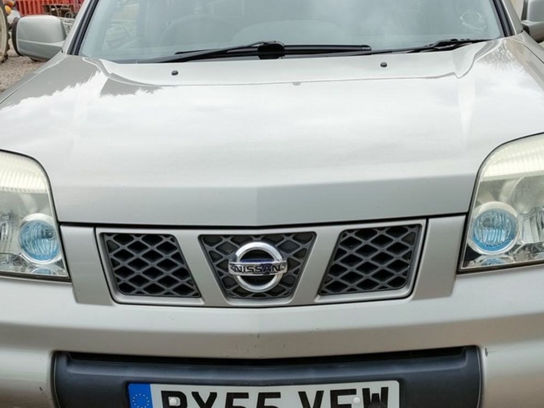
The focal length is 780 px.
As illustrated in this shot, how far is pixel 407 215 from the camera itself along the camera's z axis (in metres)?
1.56

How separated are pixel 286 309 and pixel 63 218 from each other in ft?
1.67

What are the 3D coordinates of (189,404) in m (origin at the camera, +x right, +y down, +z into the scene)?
(-0.17, 0.41, 1.61)

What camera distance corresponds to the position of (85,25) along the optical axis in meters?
2.69

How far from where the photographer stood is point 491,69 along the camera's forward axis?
2043 millimetres

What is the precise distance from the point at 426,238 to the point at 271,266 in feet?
1.05

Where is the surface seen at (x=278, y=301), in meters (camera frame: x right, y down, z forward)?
(0.01, 0.20, 1.57)

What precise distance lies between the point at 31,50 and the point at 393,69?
1.58 meters

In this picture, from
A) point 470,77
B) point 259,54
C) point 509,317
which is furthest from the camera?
point 259,54

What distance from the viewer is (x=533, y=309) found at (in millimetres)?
1551

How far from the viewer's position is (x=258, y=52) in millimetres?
2363

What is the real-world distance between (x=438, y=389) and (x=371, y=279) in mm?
257

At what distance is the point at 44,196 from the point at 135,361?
0.41m

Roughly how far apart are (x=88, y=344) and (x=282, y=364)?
1.32ft

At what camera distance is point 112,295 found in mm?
1615

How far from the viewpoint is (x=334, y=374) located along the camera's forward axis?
5.13ft

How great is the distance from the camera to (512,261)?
1613 millimetres

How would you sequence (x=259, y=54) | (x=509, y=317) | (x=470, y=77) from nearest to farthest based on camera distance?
(x=509, y=317), (x=470, y=77), (x=259, y=54)

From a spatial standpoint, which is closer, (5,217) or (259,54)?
(5,217)

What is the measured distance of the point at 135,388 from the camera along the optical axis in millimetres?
1602

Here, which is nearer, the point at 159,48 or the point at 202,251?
the point at 202,251

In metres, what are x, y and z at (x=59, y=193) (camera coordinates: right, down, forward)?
(-0.45, -0.02, 1.66)

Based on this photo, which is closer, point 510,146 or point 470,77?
point 510,146
